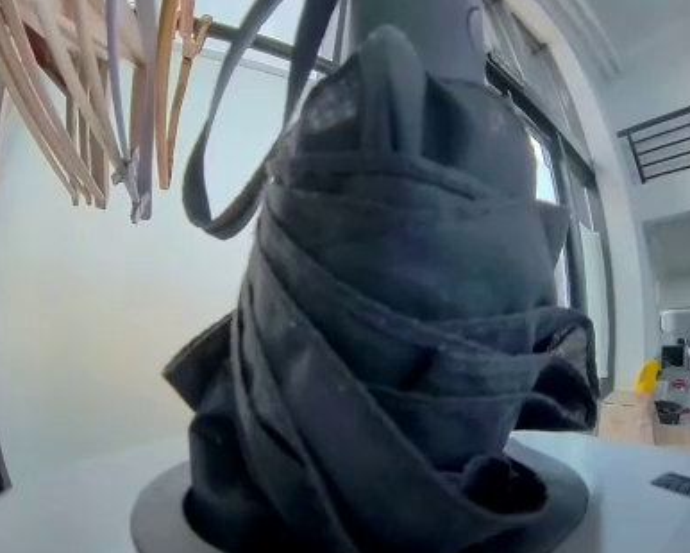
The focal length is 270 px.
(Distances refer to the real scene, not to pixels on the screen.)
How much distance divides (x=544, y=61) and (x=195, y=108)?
11.518 feet

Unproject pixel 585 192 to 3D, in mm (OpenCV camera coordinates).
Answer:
(2122, -765, 1852)

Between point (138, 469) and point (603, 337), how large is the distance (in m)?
2.766

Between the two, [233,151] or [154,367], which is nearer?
[154,367]

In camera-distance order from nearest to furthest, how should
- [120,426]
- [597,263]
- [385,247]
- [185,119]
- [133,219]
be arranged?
[385,247] < [133,219] < [120,426] < [185,119] < [597,263]

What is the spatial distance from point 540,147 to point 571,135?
663mm

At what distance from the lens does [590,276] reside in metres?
1.560

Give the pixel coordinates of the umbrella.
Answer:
(390, 308)

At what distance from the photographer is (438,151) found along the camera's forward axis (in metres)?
0.063

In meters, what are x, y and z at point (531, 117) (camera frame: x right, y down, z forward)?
(1.162, -1.014, 1.348)

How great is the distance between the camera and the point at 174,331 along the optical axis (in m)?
0.479

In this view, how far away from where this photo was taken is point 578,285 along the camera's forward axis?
4.171 ft

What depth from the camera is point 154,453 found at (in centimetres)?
42.1

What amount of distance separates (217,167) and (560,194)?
1834mm

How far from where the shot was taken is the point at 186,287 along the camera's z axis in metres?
0.501

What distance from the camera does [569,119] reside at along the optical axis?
1921 mm

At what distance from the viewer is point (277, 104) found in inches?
25.16

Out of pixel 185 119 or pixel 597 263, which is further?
pixel 597 263
